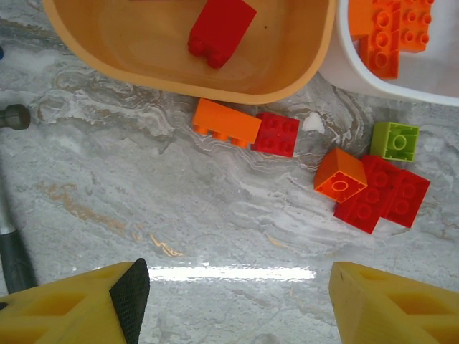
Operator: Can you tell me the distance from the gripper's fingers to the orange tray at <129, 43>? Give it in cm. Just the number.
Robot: 19.0
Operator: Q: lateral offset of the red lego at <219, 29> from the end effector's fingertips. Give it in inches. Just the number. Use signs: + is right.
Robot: -0.5
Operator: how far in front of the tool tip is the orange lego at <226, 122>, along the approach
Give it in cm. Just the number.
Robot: 13.0
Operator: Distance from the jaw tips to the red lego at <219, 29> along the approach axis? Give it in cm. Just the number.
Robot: 14.4
